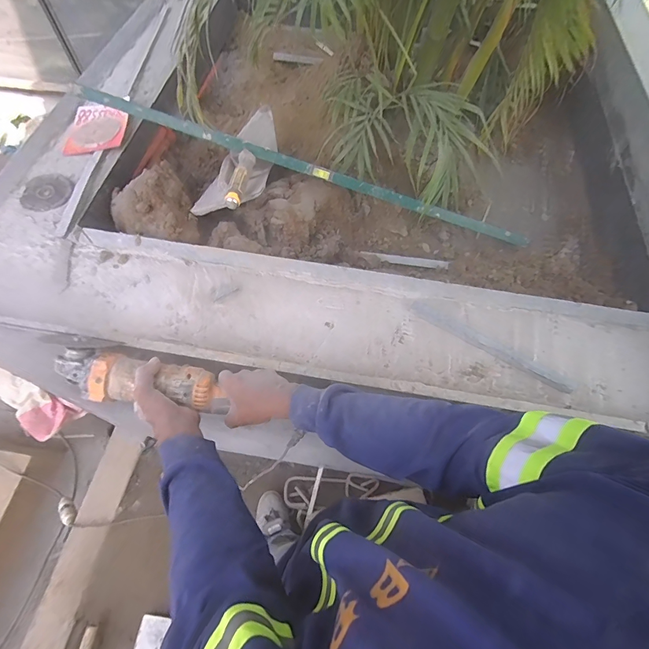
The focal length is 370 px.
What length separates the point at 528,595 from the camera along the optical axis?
0.186 m

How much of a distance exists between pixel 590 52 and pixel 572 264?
42.0 cm

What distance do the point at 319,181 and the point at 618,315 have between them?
63.2cm

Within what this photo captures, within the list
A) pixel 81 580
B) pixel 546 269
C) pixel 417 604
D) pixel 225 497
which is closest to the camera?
pixel 417 604

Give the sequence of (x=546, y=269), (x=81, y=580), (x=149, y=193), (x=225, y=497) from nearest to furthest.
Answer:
(x=225, y=497) < (x=149, y=193) < (x=546, y=269) < (x=81, y=580)

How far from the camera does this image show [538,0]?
750 mm

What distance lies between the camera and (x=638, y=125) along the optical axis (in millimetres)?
882

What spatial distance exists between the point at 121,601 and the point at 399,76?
1.725 m

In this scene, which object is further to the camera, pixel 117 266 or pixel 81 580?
pixel 81 580

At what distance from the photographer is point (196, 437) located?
51.2 cm

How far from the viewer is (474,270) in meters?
0.804

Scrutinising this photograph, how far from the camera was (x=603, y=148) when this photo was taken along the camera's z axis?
0.992m

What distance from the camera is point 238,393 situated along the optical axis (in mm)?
528

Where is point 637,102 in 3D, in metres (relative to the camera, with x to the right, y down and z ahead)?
(0.742, -0.527, 0.873)

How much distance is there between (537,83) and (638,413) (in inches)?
31.55

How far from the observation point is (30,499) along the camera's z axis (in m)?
1.445

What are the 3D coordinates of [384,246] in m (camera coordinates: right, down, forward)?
(0.147, -0.190, 0.895)

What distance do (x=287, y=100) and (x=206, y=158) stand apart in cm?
26.8

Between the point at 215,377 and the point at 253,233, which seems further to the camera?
the point at 253,233

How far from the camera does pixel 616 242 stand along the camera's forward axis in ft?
2.686

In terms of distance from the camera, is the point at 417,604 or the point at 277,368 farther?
the point at 277,368

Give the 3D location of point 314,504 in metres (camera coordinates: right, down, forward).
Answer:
(-0.034, 0.642, 1.317)

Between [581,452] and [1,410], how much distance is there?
2098 millimetres
